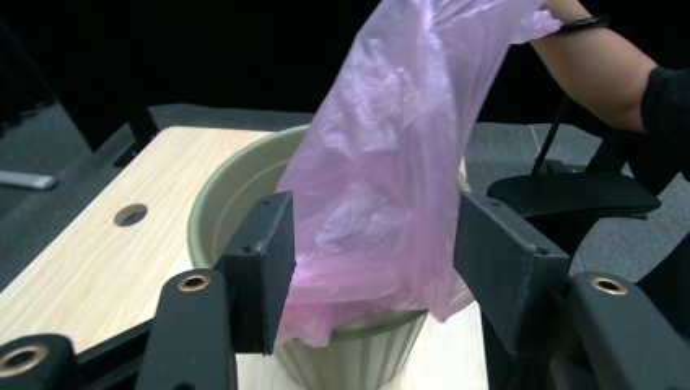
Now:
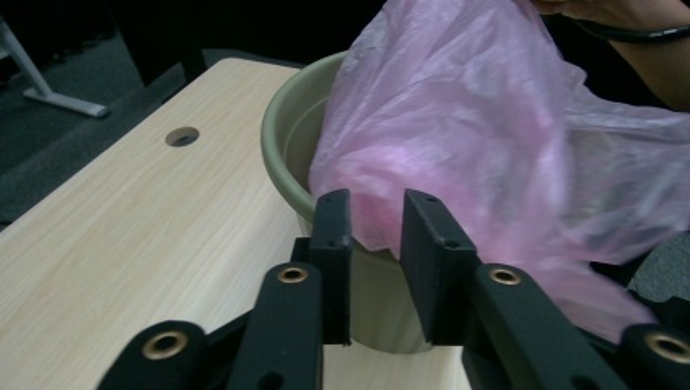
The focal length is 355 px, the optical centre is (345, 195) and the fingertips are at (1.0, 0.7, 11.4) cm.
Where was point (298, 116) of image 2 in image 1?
[232, 194]
